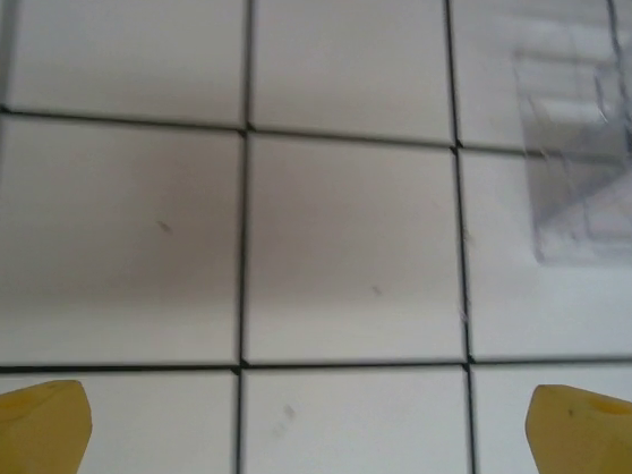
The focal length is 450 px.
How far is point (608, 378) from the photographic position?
21.2cm

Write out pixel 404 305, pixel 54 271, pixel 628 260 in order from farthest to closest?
pixel 628 260, pixel 404 305, pixel 54 271

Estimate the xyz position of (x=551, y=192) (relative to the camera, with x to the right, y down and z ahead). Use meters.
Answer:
(0.116, -0.022, 0.223)

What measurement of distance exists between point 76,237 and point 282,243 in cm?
8.2

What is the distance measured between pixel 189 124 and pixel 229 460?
13.8 cm

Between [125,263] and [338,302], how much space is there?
0.088m

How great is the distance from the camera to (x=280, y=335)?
0.602ft

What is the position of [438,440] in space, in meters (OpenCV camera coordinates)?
(0.052, 0.086, 0.190)

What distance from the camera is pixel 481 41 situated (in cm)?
23.0

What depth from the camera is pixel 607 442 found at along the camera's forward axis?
2.81 inches

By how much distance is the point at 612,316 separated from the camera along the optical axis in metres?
0.218

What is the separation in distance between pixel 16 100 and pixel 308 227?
130 mm

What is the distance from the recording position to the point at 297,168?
198 mm

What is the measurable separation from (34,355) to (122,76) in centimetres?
11.8

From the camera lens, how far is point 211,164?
7.48 inches

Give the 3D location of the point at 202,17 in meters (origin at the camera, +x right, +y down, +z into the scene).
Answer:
(-0.051, -0.099, 0.201)

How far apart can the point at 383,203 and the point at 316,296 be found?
2.05 inches

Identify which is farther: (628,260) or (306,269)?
(628,260)

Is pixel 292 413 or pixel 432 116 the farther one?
pixel 432 116

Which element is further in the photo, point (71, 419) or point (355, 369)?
point (355, 369)

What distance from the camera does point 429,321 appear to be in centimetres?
19.8

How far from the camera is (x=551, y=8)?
24.3 centimetres

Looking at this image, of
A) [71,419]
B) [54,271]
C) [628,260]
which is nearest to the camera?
[71,419]
